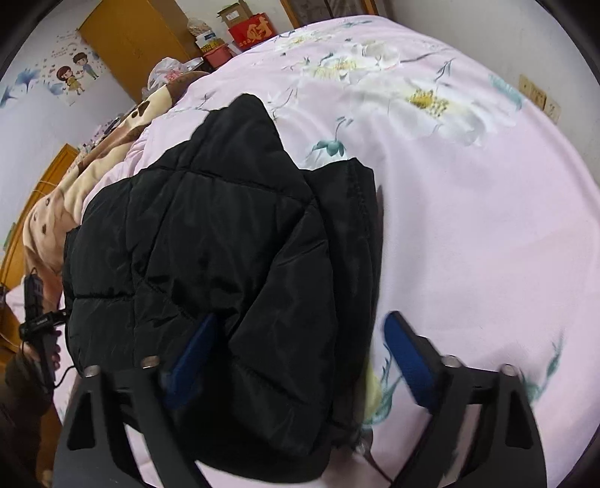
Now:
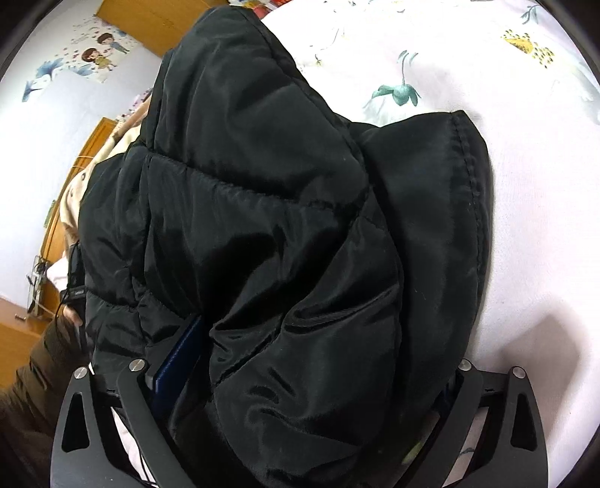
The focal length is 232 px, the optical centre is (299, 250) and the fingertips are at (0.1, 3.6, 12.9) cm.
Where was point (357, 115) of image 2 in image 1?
[302, 163]
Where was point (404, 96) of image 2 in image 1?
[334, 149]
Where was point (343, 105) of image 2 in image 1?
[297, 154]
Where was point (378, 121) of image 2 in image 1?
[315, 167]
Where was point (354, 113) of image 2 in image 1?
[301, 162]
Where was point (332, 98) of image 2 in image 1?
[291, 149]
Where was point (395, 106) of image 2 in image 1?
[327, 156]
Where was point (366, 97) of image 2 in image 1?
[309, 149]
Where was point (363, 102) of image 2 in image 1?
[307, 153]
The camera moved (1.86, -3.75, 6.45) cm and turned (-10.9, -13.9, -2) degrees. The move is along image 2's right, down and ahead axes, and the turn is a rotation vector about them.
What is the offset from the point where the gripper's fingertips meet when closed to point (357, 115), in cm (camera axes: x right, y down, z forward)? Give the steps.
Same point in image 1: (302, 163)
Lens distortion: too large to triangulate
Estimated depth ≈ 14.7 cm
Right of the camera ≈ 4.3 cm
Down from the camera ≈ -10.0 cm
Offset = (right, down, depth) - fingertips = (4.3, -10.0, 14.7) - (0.1, 3.6, 12.9) = (4.2, -13.6, 1.8) cm
Is that point where the fingertips would close? no
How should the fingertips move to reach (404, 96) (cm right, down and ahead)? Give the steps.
Same point in image 1: (334, 149)
Lens distortion: too large to triangulate
Estimated depth ≈ 12.3 cm
Right of the camera ≈ 7.3 cm
Down from the camera ≈ -10.8 cm
Offset = (right, down, depth) - fingertips = (7.3, -10.8, 12.3) - (0.1, 3.6, 12.9) = (7.2, -14.4, -0.6) cm
Is that point where the fingertips would close? no
